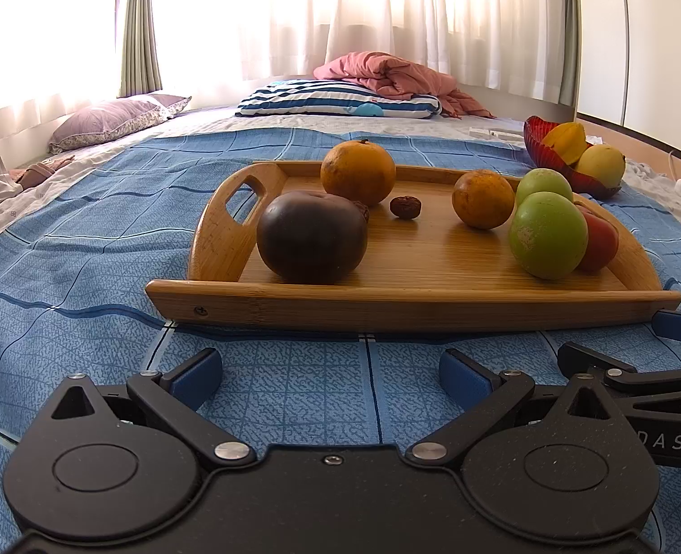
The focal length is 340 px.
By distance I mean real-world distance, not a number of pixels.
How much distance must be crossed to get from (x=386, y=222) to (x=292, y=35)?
5.018ft

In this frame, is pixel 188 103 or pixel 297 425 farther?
pixel 188 103

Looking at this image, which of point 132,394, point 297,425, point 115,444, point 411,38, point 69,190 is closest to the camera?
point 115,444

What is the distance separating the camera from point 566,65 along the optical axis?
49.69 inches

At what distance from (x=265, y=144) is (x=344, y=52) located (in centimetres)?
118.3

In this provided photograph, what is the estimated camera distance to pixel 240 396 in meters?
0.132

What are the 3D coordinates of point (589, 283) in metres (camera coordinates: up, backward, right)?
(-0.006, -0.205, 0.190)

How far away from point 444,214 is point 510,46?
1700 mm

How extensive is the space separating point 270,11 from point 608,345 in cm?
173.5

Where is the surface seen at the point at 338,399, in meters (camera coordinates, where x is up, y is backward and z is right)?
(-0.051, -0.133, -0.001)

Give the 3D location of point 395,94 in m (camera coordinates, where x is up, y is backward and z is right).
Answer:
(0.603, -0.989, 0.186)

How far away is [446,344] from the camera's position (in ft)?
0.536

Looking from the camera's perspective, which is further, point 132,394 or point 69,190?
point 69,190

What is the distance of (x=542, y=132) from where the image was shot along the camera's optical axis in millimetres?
518

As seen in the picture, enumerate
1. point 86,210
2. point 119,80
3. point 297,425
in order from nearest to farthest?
point 297,425, point 86,210, point 119,80

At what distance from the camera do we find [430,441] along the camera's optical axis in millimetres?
63

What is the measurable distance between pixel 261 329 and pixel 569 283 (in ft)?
0.700

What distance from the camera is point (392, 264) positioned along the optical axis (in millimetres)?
219

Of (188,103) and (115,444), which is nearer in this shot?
(115,444)

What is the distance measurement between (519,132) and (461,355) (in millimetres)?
1085

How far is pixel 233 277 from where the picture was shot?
0.634ft

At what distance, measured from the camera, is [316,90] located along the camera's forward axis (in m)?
1.014

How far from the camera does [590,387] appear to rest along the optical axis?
0.239ft
